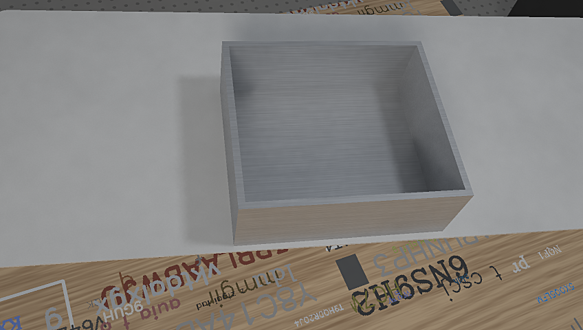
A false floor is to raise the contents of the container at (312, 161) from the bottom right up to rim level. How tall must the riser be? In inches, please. 2 in
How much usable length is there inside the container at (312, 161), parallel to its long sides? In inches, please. 6 in
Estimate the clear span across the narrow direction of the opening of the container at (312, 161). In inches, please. 5 in
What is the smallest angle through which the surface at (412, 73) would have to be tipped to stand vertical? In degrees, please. 0 degrees
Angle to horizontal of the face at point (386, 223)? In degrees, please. 90 degrees
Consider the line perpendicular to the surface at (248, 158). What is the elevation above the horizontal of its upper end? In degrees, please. 90 degrees
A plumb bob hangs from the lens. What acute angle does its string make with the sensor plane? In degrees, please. 57 degrees
